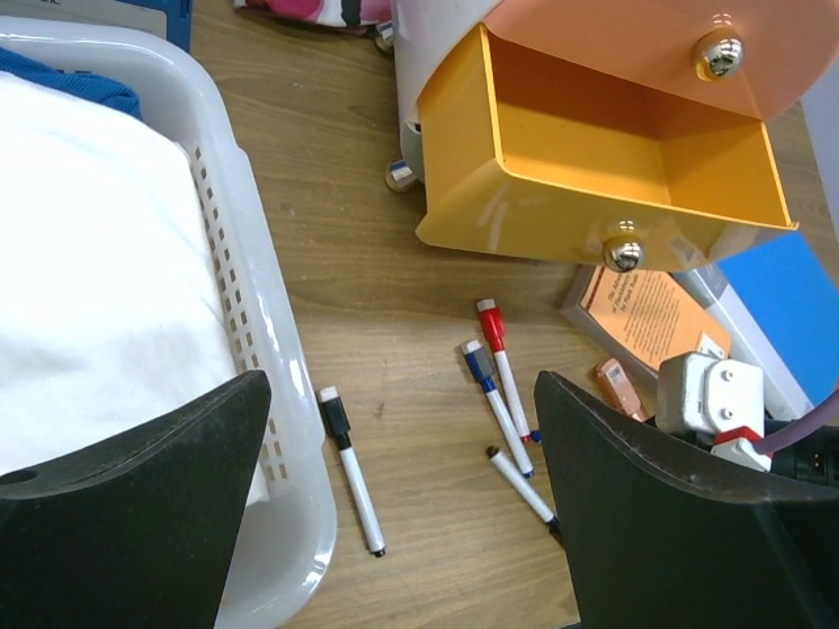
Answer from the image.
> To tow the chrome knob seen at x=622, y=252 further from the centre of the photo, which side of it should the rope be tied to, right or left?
Right.
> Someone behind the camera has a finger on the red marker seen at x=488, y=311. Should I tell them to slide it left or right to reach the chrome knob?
Right.
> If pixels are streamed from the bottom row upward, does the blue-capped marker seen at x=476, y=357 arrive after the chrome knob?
No.
